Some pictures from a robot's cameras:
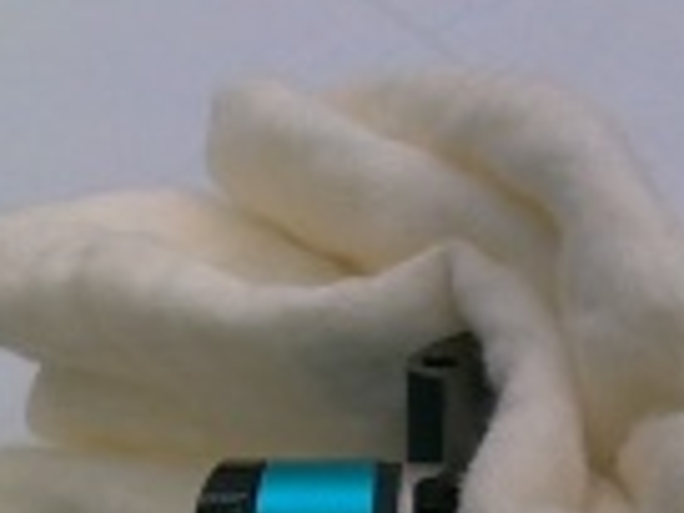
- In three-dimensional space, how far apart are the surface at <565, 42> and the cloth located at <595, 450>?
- Roughly 21.4 centimetres
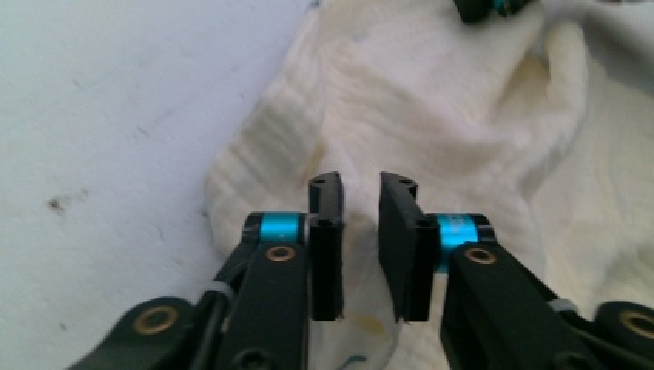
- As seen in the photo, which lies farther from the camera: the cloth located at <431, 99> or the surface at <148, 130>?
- The cloth located at <431, 99>
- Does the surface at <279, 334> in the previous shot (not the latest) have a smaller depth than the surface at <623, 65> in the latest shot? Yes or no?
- Yes
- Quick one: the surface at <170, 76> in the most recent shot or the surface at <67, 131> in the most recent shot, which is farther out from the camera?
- The surface at <170, 76> in the most recent shot
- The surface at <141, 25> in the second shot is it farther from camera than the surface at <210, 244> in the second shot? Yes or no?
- Yes
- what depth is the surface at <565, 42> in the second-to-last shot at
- Roughly 28.6 centimetres
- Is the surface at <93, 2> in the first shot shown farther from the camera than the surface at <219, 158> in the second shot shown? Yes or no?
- Yes
